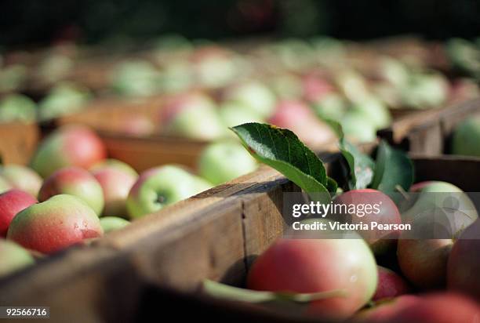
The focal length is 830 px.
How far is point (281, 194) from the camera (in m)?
0.582
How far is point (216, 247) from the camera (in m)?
0.506
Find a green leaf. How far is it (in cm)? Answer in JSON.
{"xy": [263, 295], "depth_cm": 46.0}
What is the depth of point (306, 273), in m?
0.481
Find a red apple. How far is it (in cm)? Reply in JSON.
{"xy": [319, 272], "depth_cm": 48.1}
